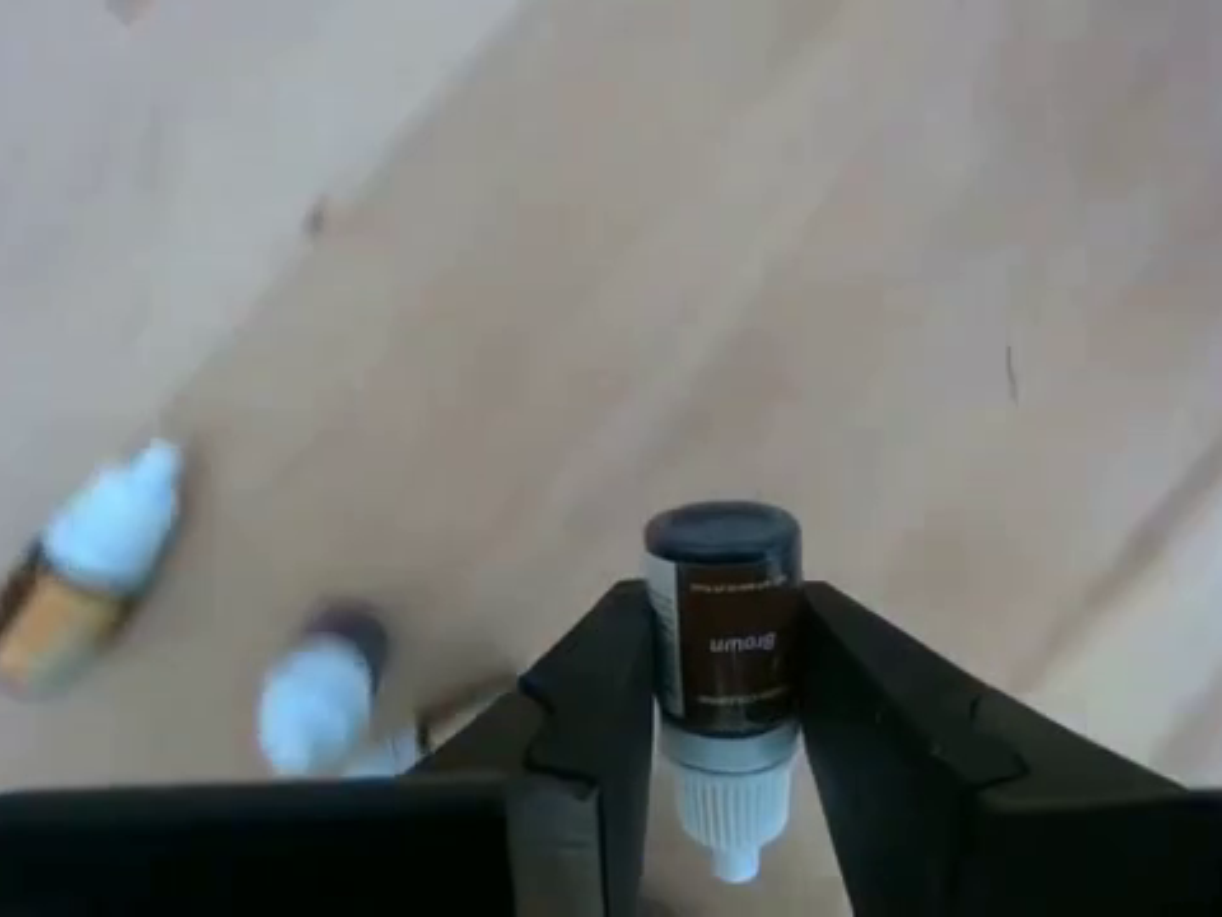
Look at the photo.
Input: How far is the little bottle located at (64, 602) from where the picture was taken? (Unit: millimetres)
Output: 138 millimetres
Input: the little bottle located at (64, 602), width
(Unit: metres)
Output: 0.018 metres
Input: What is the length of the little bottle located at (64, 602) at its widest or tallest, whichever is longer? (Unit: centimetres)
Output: 4.7 centimetres
